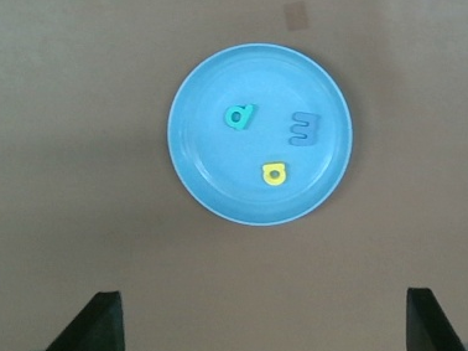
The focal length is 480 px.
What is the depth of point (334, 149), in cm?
53.1
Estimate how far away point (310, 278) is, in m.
0.560
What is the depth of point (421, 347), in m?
0.132
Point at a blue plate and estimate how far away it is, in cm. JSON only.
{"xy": [208, 174], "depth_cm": 53.9}
